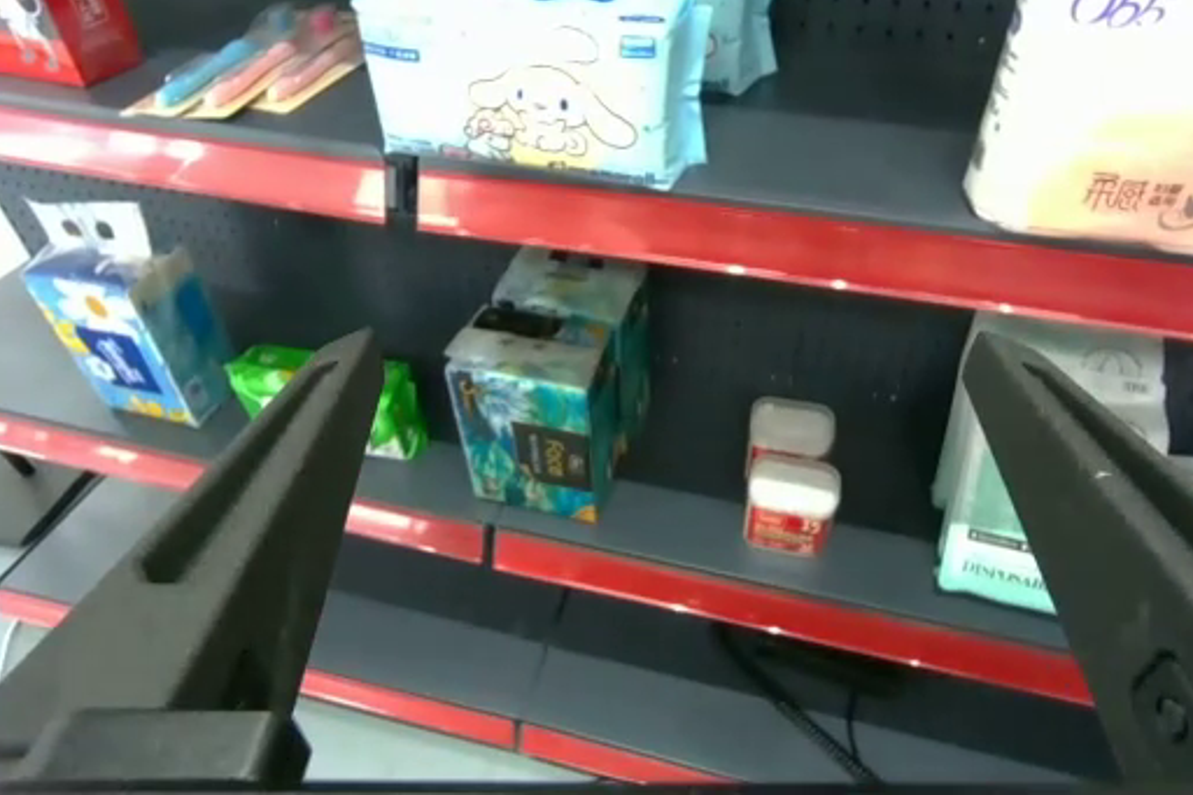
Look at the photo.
Question: In the horizontal range covered by the toilet paper pack @ [1184, 73] and the blue tissue pack @ [537, 68], is the toilet paper pack @ [1184, 73] at the left or right end?
Answer: right

Question: If the toilet paper pack @ [1184, 73] were nudged slightly leftward in the image, would it get farther sideways from the blue tissue pack @ [537, 68]?
Answer: no

